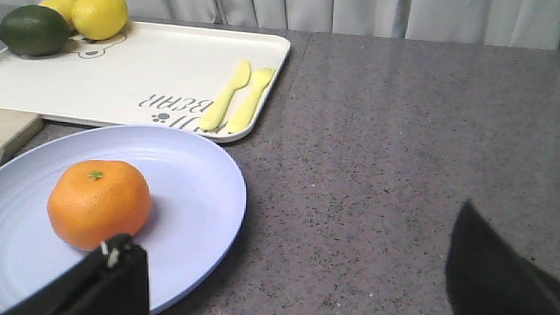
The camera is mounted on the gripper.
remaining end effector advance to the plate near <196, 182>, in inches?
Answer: Around 11.3 in to go.
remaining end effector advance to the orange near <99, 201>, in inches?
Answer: Around 7.9 in to go.
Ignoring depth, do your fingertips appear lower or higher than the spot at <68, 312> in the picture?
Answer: In the picture, the fingertips appear higher than the spot at <68, 312>.
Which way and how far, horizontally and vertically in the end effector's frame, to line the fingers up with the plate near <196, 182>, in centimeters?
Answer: The gripper should go 8.6 cm left and 11.9 cm down.
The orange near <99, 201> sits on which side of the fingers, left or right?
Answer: left
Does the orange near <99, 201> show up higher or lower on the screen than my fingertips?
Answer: The orange near <99, 201> is higher in the 2D image.
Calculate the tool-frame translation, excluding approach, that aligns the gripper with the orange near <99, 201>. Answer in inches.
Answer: Go 5.4 in left and 3.6 in down.
